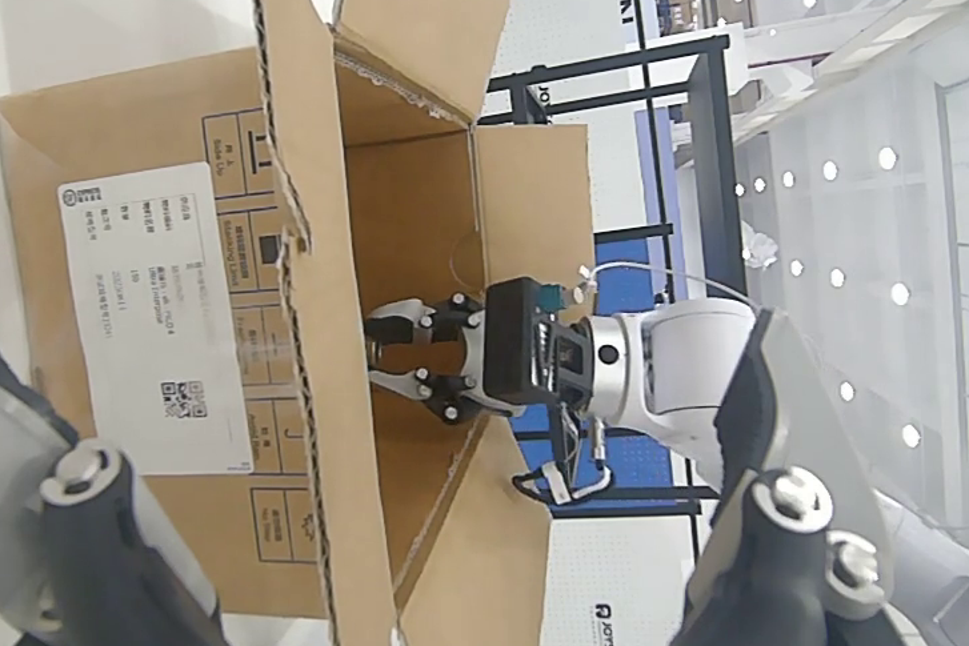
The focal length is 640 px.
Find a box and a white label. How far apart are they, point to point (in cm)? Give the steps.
Box: at (212, 221), depth ≈ 25.5 cm
White label: at (147, 276), depth ≈ 26.5 cm
Gap across the image ≈ 3.8 cm
Depth gap = 26.5 − 25.5 = 1.0 cm
Total distance = √(gap across the image² + depth gap²) = √(3.8² + 1.0²) = 3.9 cm
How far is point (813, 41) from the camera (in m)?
4.573
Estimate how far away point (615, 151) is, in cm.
318.4
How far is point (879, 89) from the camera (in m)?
4.903
